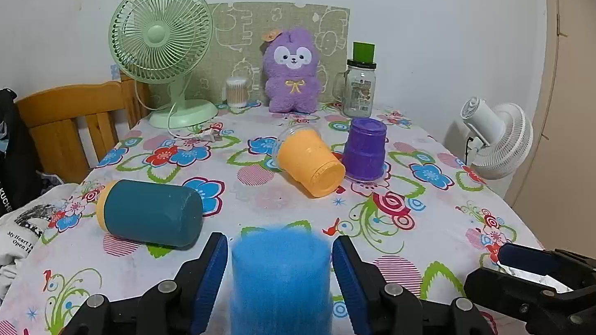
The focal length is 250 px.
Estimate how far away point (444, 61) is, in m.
0.653
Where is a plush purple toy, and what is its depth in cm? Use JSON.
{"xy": [292, 56], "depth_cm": 56.5}
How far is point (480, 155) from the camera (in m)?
0.648
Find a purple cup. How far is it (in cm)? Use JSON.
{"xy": [362, 159], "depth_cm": 33.3}
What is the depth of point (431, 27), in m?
0.595
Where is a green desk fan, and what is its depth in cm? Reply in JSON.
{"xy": [159, 33], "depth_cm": 38.3}
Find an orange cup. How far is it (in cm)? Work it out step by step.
Position in the image: (301, 154)
Endpoints: (290, 175), (327, 146)
Apparent size = √((327 - 290)² + (175 - 146)²) = 47 px
True size ≈ 5.9 cm
Distance from the camera = focal length · true size / apparent size = 250 · 5.9 / 47 = 31.4 cm
